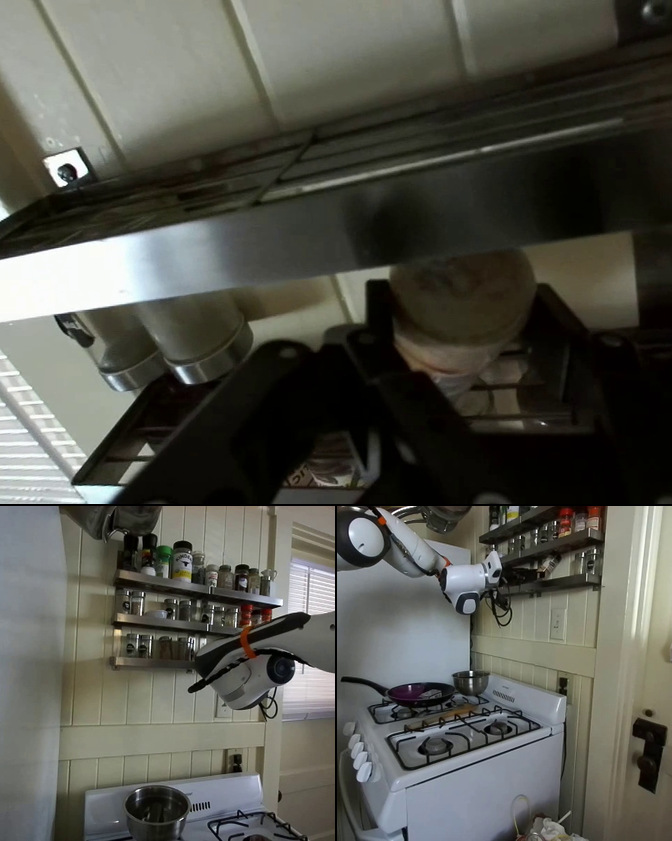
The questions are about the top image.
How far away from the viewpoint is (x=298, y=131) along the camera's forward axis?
218 mm

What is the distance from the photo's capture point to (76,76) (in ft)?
0.763

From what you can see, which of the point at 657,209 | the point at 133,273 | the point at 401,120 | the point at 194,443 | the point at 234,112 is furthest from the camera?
the point at 234,112

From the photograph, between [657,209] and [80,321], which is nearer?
[657,209]

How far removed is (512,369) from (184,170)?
17.7 centimetres

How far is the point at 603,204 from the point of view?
4.63 inches

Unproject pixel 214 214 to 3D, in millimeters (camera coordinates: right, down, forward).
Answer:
(-35, -11, 152)

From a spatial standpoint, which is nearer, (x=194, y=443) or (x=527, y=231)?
(x=194, y=443)

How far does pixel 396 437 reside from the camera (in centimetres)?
8.7

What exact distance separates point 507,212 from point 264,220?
6.5 centimetres

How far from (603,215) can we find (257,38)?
0.486 feet

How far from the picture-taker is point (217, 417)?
0.096 metres

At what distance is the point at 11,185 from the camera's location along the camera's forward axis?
26.3cm

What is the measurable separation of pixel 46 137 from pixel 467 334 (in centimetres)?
22.2

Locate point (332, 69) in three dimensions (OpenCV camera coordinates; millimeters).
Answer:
(-1, -73, 204)

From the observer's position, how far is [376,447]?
10.2cm

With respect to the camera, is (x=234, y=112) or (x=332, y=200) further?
(x=234, y=112)

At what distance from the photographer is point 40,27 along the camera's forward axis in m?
0.224

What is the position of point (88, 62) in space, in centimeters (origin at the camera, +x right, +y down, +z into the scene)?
(-10.7, -8.2, 22.8)

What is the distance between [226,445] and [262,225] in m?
0.070

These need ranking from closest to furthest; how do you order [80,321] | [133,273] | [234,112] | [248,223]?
[248,223]
[133,273]
[234,112]
[80,321]

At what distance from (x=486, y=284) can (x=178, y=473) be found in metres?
0.097

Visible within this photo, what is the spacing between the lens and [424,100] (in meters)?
0.201
